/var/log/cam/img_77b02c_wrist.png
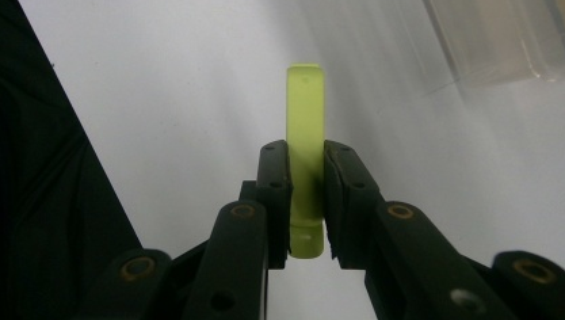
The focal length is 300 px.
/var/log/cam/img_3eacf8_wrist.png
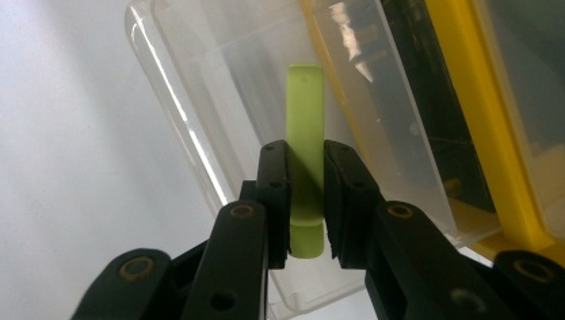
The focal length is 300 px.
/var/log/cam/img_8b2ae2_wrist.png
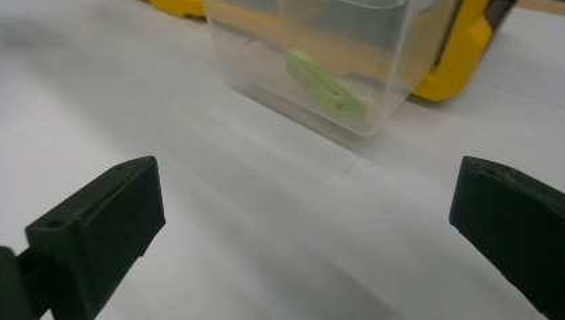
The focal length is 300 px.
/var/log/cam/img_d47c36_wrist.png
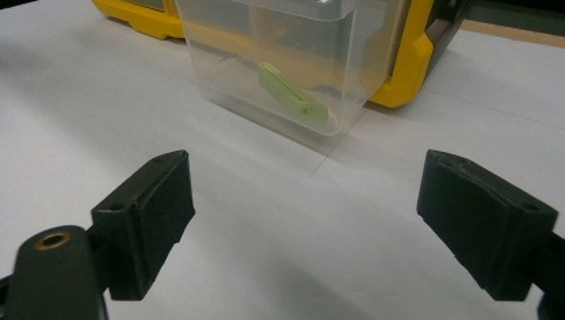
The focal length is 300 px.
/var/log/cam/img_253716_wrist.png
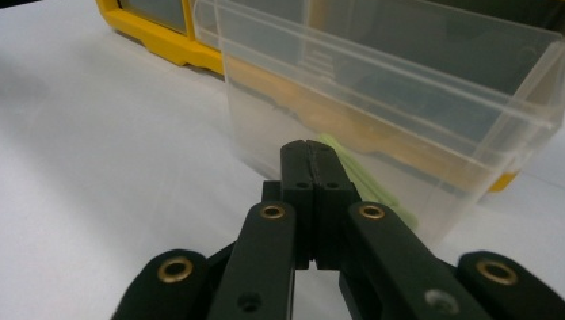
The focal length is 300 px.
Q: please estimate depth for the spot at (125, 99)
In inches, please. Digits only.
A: 9.3
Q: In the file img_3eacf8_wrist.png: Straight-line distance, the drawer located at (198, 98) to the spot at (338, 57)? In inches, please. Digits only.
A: 3.6
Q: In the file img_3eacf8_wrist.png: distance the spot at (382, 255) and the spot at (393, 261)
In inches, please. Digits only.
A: 0.3
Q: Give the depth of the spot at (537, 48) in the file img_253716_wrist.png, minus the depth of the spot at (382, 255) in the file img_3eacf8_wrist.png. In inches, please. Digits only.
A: 2.0
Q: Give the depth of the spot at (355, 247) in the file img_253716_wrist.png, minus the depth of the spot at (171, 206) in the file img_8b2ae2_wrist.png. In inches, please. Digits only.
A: -3.3
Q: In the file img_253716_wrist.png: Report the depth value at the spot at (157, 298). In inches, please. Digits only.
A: 2.0
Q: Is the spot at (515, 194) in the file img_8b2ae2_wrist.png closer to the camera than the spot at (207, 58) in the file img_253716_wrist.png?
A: Yes.
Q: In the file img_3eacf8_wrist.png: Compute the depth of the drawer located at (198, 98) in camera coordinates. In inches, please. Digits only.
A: 7.6
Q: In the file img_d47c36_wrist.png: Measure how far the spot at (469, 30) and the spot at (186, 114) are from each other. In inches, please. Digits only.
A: 14.1
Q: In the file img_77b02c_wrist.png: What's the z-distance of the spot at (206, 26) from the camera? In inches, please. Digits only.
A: 7.3
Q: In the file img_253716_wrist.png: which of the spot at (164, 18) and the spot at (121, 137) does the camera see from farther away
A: spot at (164, 18)
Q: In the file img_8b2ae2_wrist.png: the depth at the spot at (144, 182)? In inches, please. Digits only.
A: 3.0
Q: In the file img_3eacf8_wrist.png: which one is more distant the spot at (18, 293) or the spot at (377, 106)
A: spot at (18, 293)
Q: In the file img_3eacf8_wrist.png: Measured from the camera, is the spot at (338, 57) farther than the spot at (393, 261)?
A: Yes.
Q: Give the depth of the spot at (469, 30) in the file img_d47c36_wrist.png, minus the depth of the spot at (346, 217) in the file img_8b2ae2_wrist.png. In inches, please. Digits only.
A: 8.6
